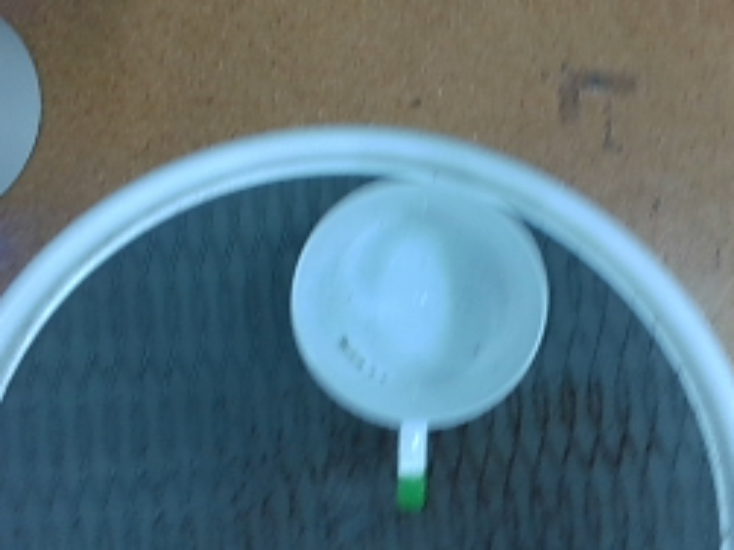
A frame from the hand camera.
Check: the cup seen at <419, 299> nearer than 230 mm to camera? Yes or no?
No
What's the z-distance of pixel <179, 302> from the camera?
Looks like 337 mm.
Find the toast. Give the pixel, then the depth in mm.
I don't see any toast in this image.
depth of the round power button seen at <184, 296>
I'd need a view that shows the round power button, and this one doesn't.
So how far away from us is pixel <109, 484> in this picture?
Approximately 335 mm.
